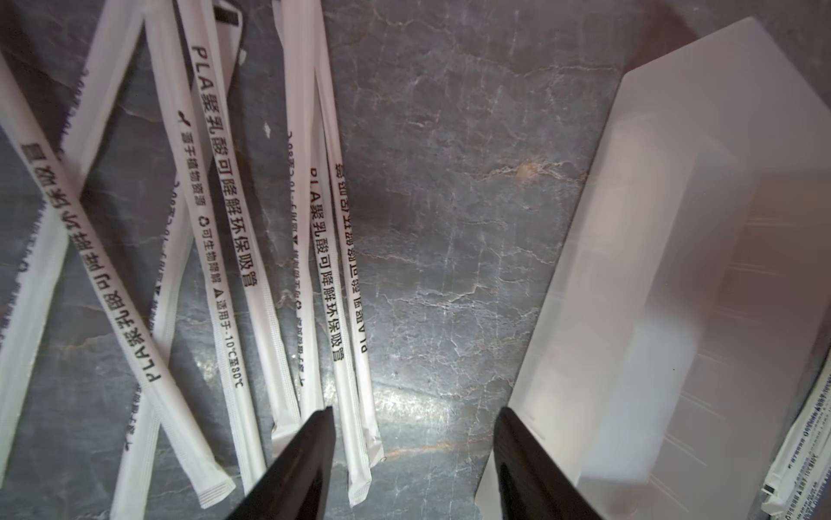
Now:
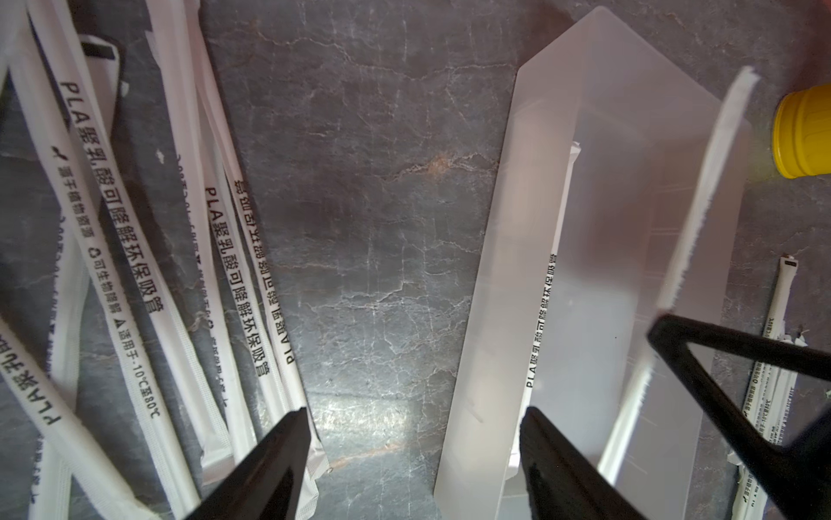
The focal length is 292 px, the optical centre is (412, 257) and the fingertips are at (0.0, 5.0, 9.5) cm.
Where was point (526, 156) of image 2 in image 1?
[621, 171]
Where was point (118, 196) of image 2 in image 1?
[230, 168]
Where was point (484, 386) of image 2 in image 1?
[543, 400]
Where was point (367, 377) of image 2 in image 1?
[430, 375]
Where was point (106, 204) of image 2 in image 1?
[218, 174]
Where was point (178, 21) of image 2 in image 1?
out of view
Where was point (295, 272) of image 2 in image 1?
[377, 263]
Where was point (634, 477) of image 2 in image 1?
[670, 511]
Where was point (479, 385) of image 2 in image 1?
[538, 399]
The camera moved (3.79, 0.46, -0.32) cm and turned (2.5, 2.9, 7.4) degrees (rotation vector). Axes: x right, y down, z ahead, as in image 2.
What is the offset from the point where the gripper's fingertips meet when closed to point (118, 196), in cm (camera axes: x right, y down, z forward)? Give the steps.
Same point in image 1: (230, 168)
Lens distortion: small
With the camera's turn undone = (230, 168) rotated by (-2.5, -2.9, -7.4) degrees = (201, 204)
Shift in x = 201 - 118 = 83 px
Pixels from centre = 201 - 412 = -211 px
Depth = (focal length × move right - pixels from centre × move ahead) / shift = (292 × 3.79 - (-211) × (-0.32)) / 83 = (1106.68 - 67.52) / 83 = 1039.16 / 83 = 12.5 cm
Right of the camera = (x - centre x) × depth / focal length = (118 - 412) × 12.5 / 292 = -12.6 cm
Down from the camera = (y - centre y) × depth / focal length = (196 - 257) × 12.5 / 292 = -2.6 cm
Offset = (right, down, depth) - fingertips = (-12.6, -2.6, 12.5) - (0.0, 5.0, 9.5) = (-12.6, -7.6, 3.0) cm
Would the fingertips close on that exact spot? no
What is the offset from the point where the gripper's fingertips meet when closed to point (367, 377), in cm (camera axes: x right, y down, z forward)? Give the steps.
Same point in image 1: (430, 375)
Lens distortion: small
With the camera's turn undone = (430, 375) rotated by (-2.5, -2.9, -7.4) degrees = (432, 387)
Shift in x = 432 - 367 = 65 px
Pixels from centre = 432 - 412 = 20 px
Depth = (focal length × move right - pixels from centre × move ahead) / shift = (292 × 3.79 - 20 × (-0.32)) / 65 = (1106.68 - (-6.4)) / 65 = 1113.08 / 65 = 17.1 cm
Right of the camera ≈ -2.6 cm
Down from the camera ≈ 6.6 cm
Offset = (right, down, depth) - fingertips = (-2.6, 6.6, 17.1) - (0.0, 5.0, 9.5) = (-2.6, 1.6, 7.6) cm
Would the fingertips close on that exact spot? no
